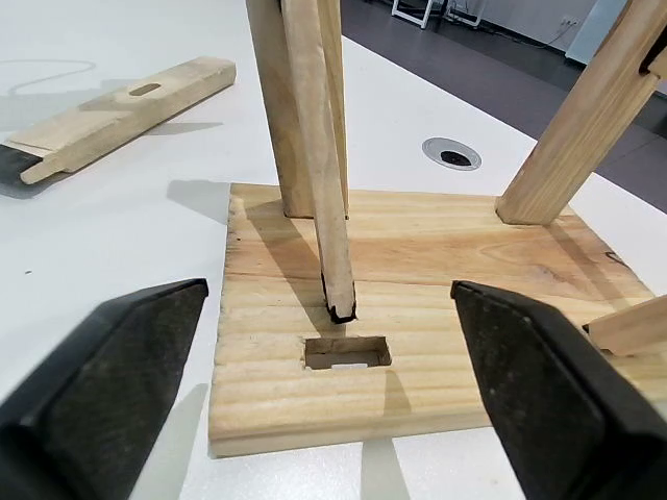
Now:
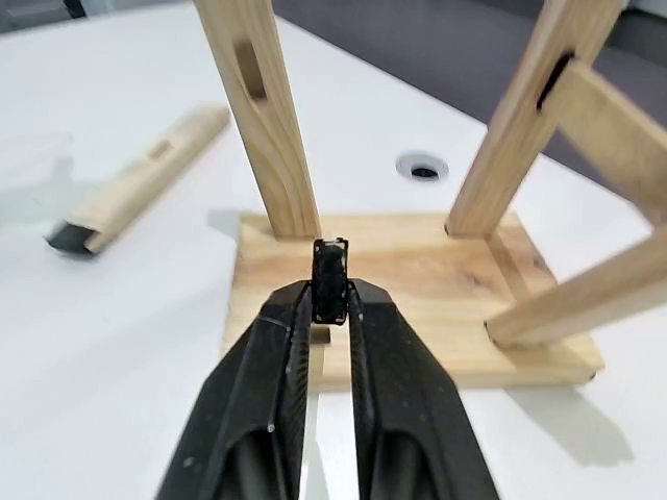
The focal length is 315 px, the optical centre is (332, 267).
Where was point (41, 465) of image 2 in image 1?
out of view
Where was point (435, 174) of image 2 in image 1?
[468, 163]
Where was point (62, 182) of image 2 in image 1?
[8, 106]
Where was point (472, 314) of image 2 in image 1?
hidden
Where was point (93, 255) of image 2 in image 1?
[28, 191]
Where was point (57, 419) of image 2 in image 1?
out of view
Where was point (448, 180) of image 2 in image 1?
[481, 167]
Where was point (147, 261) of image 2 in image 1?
[103, 207]
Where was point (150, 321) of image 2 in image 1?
[96, 283]
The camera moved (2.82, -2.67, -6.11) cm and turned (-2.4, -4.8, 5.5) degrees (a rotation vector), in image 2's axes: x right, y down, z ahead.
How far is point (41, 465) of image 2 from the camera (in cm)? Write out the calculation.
Match in image 1: out of view, so can't triangulate
Depth ~ 16.6 cm
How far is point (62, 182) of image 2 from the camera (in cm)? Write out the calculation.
Match in image 1: (8, 106)
Lens distortion: too large to triangulate
Depth ~ 31.6 cm
